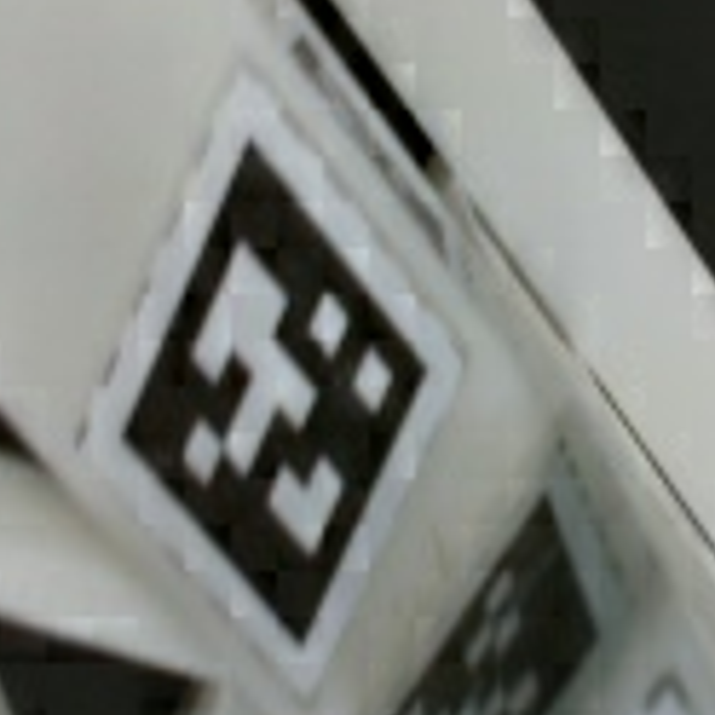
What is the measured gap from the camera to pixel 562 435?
85 mm

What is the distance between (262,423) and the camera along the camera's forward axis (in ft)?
0.284

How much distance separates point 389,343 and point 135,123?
0.081 feet

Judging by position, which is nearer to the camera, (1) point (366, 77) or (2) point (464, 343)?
(2) point (464, 343)

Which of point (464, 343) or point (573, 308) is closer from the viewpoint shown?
point (464, 343)

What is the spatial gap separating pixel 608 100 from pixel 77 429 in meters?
0.122

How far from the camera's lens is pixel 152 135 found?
8.3cm

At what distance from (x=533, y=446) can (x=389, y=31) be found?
71 millimetres

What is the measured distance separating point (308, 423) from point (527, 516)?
0.021m

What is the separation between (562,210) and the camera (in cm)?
15.2

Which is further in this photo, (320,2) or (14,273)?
(320,2)

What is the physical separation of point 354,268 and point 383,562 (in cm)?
1.6

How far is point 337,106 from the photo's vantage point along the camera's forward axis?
89 millimetres

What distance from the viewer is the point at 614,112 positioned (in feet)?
0.582

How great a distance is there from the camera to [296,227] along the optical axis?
0.084 meters

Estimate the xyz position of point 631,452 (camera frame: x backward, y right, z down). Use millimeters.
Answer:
(-156, 48, 9)

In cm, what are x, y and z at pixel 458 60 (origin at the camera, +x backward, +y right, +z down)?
(-14.8, 1.6, -2.7)

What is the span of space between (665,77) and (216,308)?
0.397ft

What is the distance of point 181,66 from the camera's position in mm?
83

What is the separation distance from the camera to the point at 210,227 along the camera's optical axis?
84mm

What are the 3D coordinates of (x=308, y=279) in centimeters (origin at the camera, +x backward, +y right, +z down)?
(-8.5, -0.4, -0.4)
